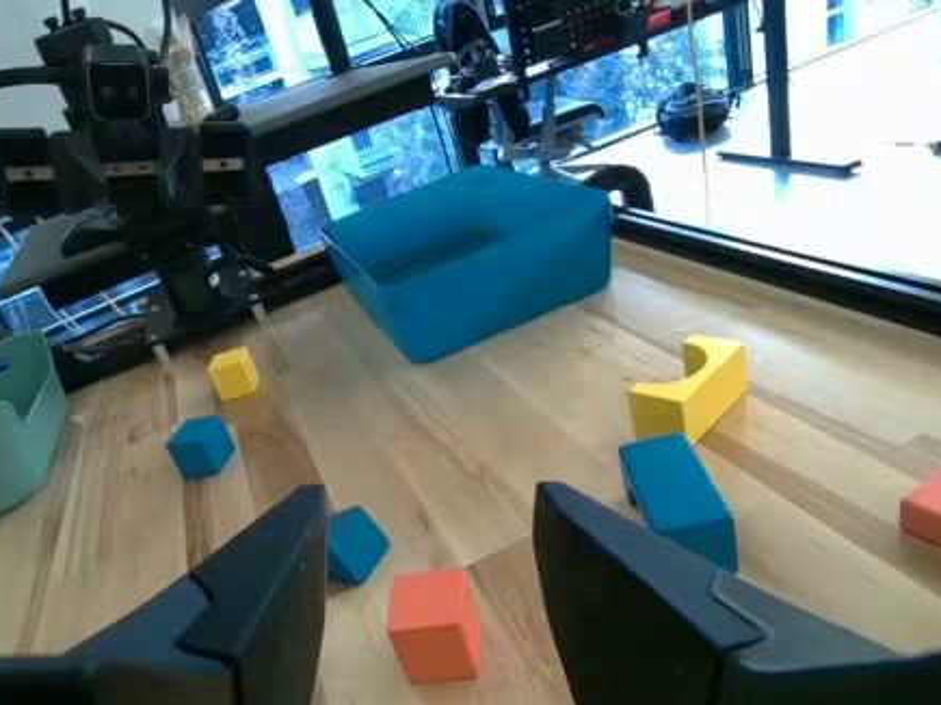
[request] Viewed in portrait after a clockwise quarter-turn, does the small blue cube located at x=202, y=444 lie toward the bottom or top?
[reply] Top
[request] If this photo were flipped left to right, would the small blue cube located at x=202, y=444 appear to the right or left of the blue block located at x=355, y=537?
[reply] Right
